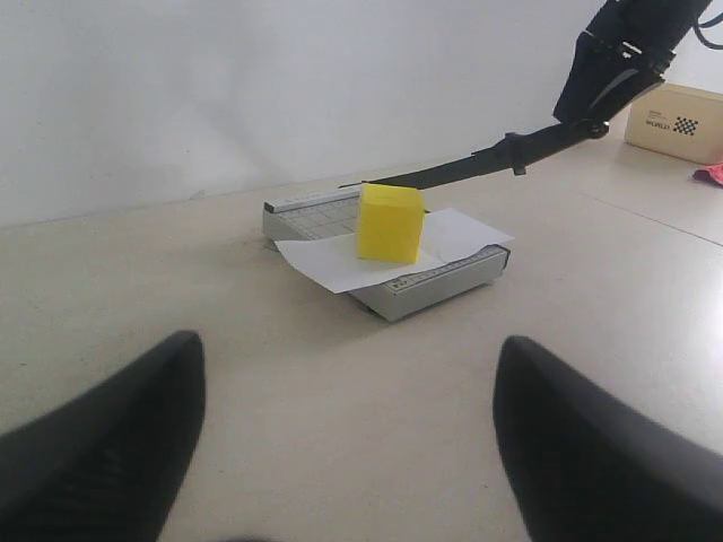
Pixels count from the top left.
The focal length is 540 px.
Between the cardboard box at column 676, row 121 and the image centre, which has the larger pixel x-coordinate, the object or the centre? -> The object.
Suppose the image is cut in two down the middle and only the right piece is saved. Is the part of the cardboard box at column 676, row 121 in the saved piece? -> Yes.
